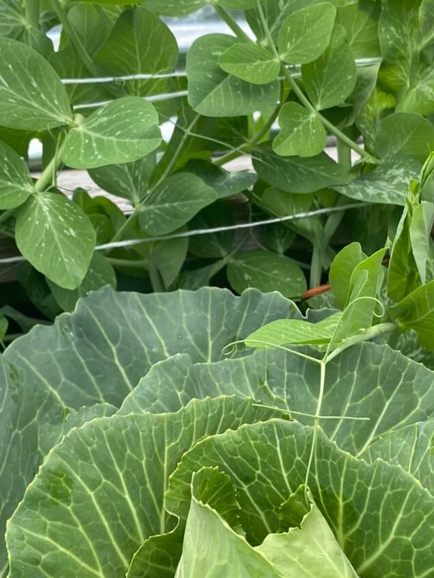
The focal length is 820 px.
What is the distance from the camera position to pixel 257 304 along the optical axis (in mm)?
814

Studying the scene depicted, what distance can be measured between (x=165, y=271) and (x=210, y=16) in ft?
4.95

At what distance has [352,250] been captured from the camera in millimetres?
789

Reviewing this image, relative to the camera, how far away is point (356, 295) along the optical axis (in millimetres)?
690

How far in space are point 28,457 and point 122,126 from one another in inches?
12.4

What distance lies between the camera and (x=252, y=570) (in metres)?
0.46

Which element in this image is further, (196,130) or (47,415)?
(196,130)

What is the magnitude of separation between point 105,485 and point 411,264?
0.39 meters

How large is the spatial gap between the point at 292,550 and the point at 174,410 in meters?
0.19

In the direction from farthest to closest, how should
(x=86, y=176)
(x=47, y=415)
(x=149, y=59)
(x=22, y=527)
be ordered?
(x=86, y=176)
(x=149, y=59)
(x=47, y=415)
(x=22, y=527)

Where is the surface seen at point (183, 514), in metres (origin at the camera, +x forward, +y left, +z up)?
(0.56, 0.02, -0.15)

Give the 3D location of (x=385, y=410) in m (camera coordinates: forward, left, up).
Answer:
(0.68, -0.14, -0.10)

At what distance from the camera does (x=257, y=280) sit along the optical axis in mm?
991

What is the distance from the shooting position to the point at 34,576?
0.54 metres

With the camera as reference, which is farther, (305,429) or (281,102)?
(281,102)

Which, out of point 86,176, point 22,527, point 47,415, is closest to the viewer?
point 22,527

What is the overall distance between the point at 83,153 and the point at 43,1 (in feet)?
0.68

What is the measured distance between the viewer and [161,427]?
594 millimetres

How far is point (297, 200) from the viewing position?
3.18ft

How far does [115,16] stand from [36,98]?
167 millimetres

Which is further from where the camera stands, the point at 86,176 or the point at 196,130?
the point at 86,176

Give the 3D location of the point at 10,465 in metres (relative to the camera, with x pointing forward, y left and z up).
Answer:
(0.70, 0.17, -0.15)

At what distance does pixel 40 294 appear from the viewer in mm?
997
